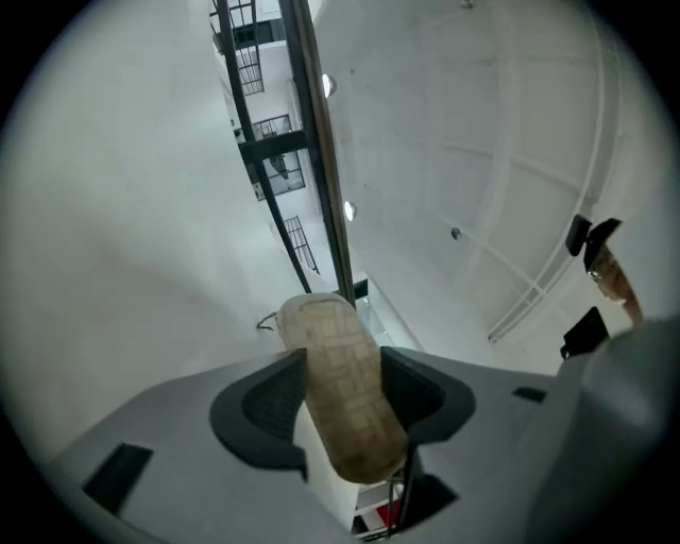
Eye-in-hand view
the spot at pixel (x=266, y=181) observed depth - 0.464m
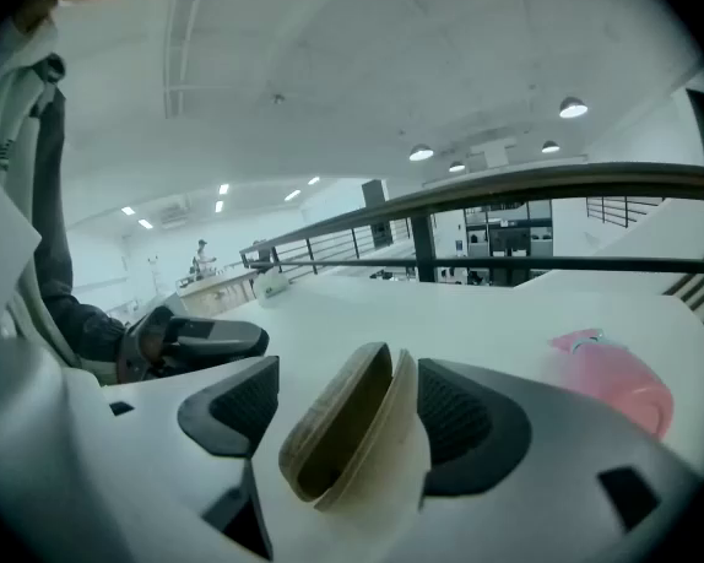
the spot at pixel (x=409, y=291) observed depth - 0.514m
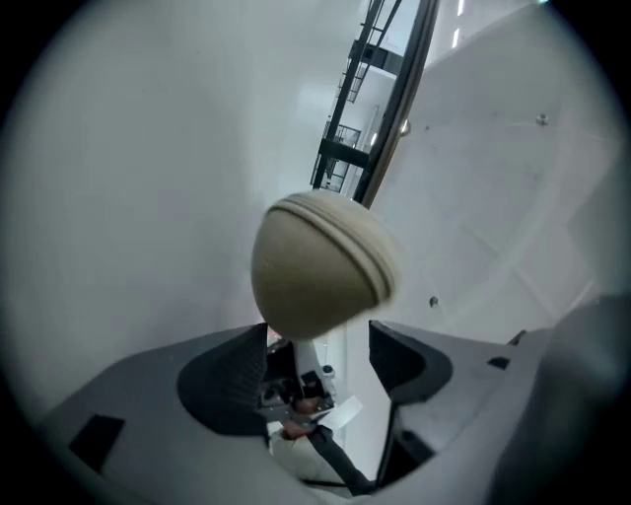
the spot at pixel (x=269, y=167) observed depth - 0.149m
